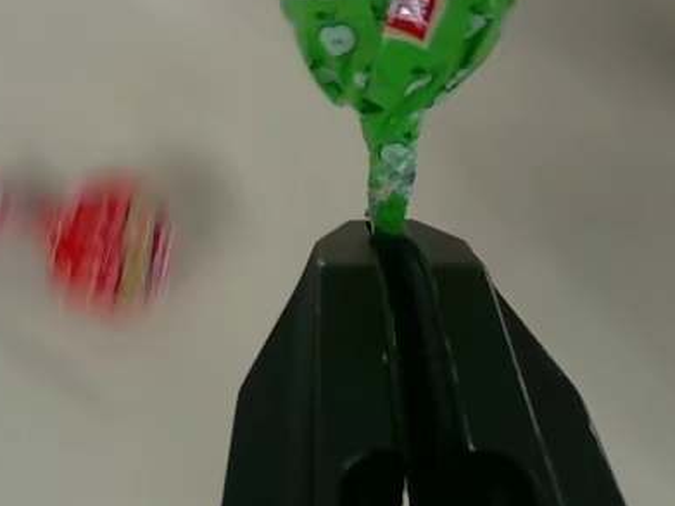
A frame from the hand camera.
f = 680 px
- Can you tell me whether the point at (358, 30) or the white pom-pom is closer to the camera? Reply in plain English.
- I can't spot any white pom-pom.
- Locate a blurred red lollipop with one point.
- (107, 244)
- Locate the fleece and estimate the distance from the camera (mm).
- I'd need a view that shows the fleece, and this one doesn't.
